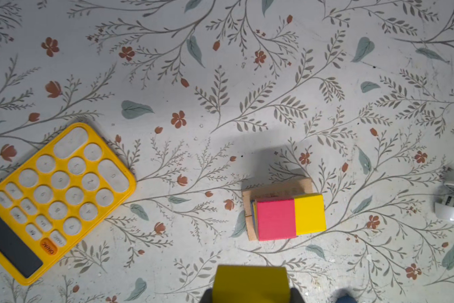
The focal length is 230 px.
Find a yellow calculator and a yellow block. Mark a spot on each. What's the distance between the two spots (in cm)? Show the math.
Yellow calculator: pixel (39, 212), depth ~ 21.8 cm
Yellow block: pixel (251, 292), depth ~ 8.7 cm
Offset across the image ~ 20.5 cm
Depth offset = 21.8 - 8.7 = 13.1 cm
Straight-line distance = sqrt(offset across the image**2 + depth offset**2) = sqrt(20.5**2 + 13.1**2) = 24.3 cm
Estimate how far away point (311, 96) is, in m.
0.25
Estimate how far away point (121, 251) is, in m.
0.24
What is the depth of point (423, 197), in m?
0.27
